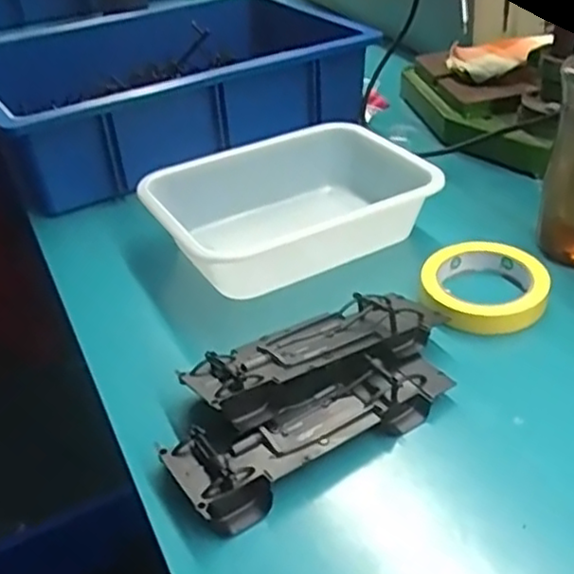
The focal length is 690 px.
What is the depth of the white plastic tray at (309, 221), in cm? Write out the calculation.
Edges: (176, 244), (439, 169)
Physical size: about 25.9 cm
Size in pixels = sqrt((439 - 176)^2 + (244 - 169)^2) = 273 px
Depth = focal length * physical size / size in pixels = 690 * 25.9 / 273 = 65.5 cm
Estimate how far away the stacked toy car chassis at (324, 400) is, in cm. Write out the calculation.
Edges: (171, 476), (438, 315)
Physical size: about 21.3 cm
Size in pixels = sqrt((438 - 171)^2 + (476 - 315)^2) = 312 px
Depth = focal length * physical size / size in pixels = 690 * 21.3 / 312 = 47.1 cm
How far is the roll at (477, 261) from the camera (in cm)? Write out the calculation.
Edges: (419, 287), (550, 287)
Physical size: about 10.8 cm
Size in pixels = 550 - 419 = 131 px
Depth = focal length * physical size / size in pixels = 690 * 10.8 / 131 = 56.9 cm
